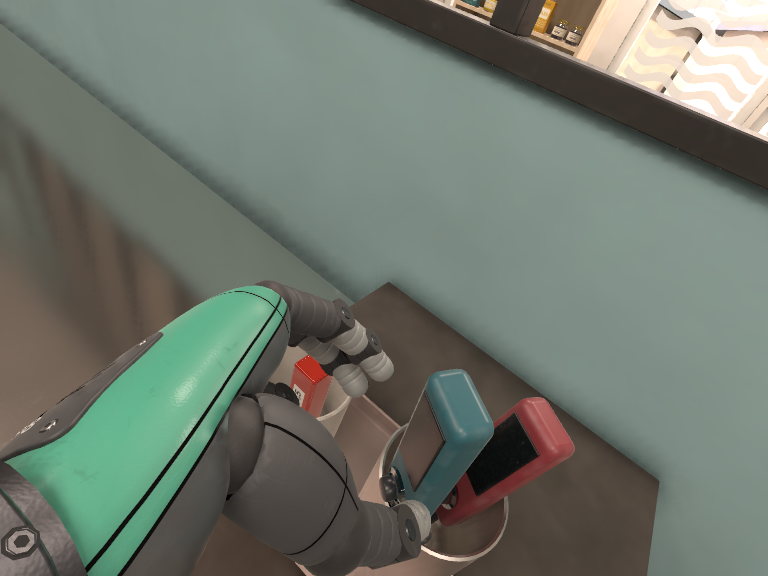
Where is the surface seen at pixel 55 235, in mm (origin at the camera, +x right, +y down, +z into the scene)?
(-441, -71, 532)

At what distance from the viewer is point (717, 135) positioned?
300 mm

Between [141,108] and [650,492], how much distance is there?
104.9 centimetres

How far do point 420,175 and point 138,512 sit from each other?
45.9 cm

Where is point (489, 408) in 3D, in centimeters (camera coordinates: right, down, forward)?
(12.2, 13.9, 45.6)

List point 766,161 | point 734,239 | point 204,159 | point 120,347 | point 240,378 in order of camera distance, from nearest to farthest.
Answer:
point 240,378, point 766,161, point 734,239, point 120,347, point 204,159

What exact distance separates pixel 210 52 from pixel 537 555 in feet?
2.545

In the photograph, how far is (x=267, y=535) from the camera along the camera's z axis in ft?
0.310

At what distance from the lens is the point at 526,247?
1.433ft

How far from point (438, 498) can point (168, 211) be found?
610 millimetres

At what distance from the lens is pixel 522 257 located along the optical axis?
444mm

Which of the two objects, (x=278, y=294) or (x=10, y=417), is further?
(x=10, y=417)

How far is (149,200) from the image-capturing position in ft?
2.102

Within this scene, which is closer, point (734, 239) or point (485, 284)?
point (734, 239)

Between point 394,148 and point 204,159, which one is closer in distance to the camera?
point 394,148

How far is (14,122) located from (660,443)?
3.574 ft

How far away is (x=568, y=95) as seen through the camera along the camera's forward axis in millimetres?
348

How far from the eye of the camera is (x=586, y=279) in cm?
41.2

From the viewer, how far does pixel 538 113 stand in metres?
0.378

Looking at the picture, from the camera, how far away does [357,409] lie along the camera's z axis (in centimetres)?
40.4

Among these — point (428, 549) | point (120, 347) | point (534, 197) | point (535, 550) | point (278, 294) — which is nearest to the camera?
point (278, 294)

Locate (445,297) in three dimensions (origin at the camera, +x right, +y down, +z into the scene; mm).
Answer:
(83, 13, 531)

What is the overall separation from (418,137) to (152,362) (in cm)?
43.0
